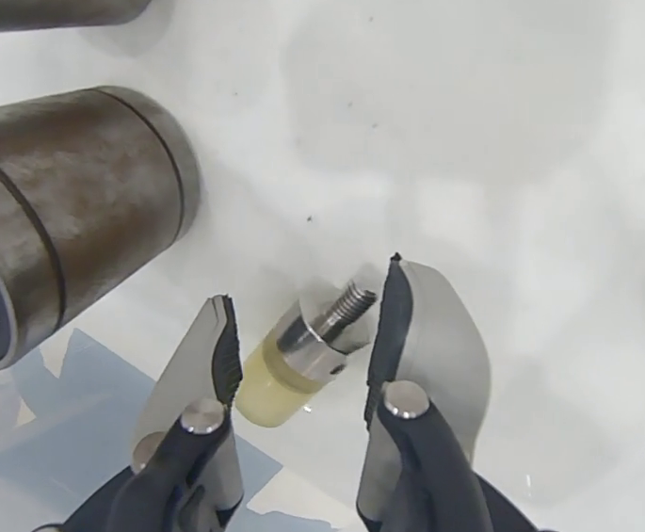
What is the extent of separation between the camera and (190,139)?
13.4 centimetres

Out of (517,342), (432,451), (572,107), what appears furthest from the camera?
(517,342)

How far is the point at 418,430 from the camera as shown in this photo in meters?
0.083

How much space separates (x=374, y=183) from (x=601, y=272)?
64mm

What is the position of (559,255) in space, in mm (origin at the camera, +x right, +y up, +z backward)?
(61, 3, -117)

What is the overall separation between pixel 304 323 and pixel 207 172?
5.5 centimetres

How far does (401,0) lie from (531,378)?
11.0cm

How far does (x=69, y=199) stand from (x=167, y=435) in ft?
0.177

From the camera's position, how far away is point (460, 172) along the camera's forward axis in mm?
116

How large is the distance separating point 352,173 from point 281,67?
32 mm

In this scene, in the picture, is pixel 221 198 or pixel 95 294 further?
pixel 221 198

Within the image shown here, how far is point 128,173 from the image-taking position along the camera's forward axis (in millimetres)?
112

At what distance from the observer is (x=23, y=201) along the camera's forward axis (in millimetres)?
87

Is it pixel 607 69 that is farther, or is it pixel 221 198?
pixel 221 198

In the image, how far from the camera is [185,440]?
81 mm

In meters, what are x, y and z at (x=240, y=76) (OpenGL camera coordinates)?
(-0.022, 0.050, -0.122)

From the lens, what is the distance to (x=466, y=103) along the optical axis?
108 mm

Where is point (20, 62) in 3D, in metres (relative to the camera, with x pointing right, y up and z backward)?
(-0.094, 0.063, -0.138)

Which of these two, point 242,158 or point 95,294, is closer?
point 95,294

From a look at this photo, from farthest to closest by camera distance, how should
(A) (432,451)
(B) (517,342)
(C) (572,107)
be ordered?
(B) (517,342)
(C) (572,107)
(A) (432,451)

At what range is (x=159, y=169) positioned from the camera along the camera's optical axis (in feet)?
0.400

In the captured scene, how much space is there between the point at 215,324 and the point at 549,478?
0.424 ft

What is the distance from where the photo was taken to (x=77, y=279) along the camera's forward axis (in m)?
0.097
